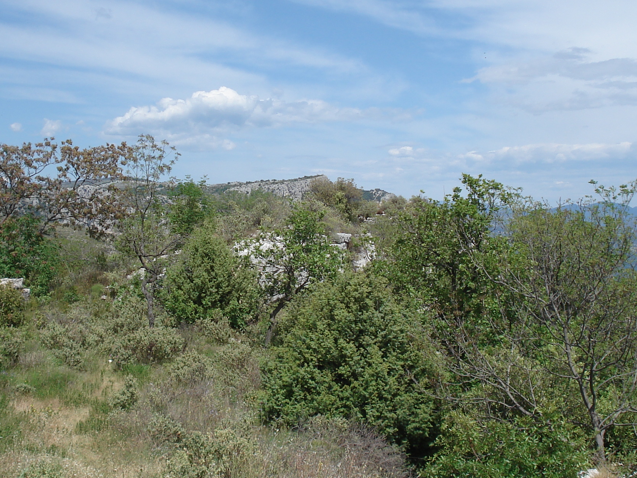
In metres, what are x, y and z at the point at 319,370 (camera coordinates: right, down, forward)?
(-0.01, 2.64, 11.56)

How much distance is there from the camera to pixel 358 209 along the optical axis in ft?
139

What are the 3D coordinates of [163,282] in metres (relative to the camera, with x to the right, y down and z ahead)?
(-5.32, 1.47, 18.93)

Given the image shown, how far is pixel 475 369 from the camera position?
33.6 ft

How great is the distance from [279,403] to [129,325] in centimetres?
729

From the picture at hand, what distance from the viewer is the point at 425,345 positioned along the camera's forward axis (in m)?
12.3

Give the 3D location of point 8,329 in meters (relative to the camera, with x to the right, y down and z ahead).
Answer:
(-8.25, 2.39, 14.48)

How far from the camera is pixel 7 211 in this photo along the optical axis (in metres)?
23.9

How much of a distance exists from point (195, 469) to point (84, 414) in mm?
4681

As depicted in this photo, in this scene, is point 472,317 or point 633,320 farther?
point 472,317

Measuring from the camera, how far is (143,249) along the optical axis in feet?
59.5

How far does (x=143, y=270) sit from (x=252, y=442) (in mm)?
13182

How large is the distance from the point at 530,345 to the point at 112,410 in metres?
8.70

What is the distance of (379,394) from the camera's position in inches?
441

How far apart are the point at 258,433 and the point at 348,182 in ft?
119

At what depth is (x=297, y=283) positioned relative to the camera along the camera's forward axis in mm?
19261

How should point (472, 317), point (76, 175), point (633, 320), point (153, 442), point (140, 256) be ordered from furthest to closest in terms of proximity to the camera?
point (76, 175)
point (140, 256)
point (472, 317)
point (633, 320)
point (153, 442)

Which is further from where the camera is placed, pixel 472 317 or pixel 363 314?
pixel 472 317

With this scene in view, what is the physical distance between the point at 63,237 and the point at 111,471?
20.8m

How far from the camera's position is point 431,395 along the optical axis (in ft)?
35.8

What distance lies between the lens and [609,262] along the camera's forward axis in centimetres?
1240

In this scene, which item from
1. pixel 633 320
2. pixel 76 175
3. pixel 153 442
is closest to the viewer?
pixel 153 442

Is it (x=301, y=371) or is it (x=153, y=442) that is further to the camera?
(x=301, y=371)
